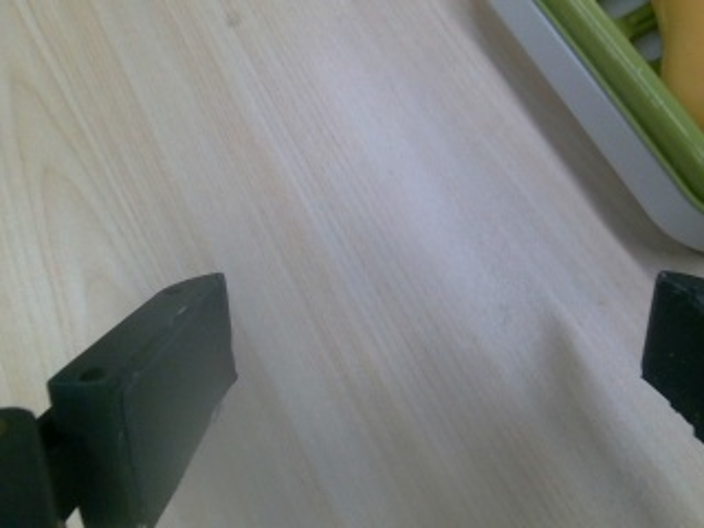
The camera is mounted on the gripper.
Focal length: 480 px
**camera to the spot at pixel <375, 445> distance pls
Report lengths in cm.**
Approximately 13.3 cm.

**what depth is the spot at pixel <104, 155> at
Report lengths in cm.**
Roughly 16.9 cm.

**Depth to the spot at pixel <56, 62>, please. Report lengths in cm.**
Maybe 18.3 cm.

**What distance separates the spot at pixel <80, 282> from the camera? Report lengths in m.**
0.160 m.

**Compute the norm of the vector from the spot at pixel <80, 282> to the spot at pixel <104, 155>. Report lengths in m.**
About 0.044 m apart.

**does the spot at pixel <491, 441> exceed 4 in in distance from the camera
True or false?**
True.

